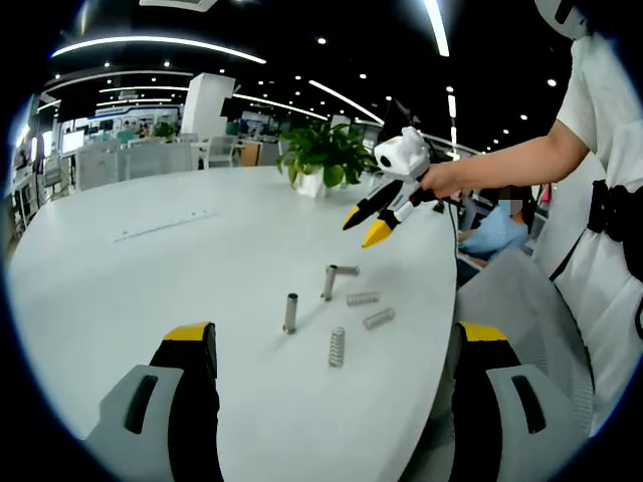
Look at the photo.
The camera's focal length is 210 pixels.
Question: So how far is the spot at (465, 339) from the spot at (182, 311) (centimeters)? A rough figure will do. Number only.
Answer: 29

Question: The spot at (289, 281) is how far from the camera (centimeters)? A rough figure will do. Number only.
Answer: 33

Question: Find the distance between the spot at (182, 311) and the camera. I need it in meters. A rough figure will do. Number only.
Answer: 0.21

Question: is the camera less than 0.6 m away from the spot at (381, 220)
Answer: Yes.

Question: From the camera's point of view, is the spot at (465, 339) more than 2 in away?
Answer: Yes.

